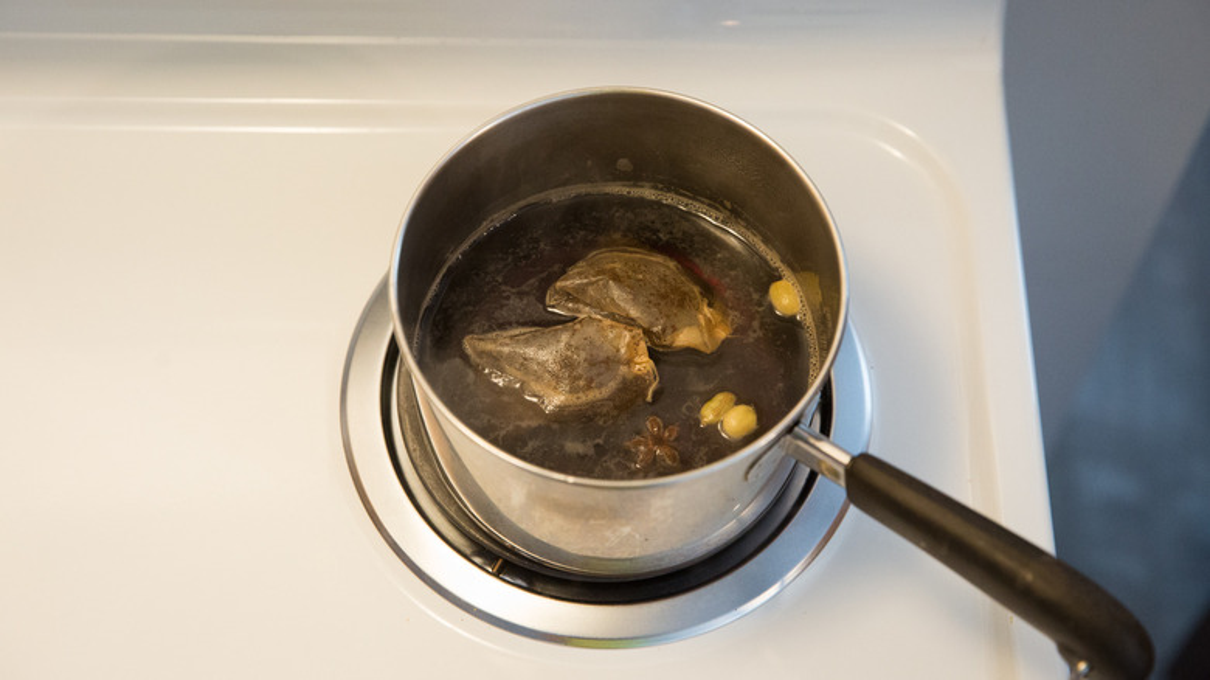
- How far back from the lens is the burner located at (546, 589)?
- 488 millimeters
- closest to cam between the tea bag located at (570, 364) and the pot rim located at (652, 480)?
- The pot rim
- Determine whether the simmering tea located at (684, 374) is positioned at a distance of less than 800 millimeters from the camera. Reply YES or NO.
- YES
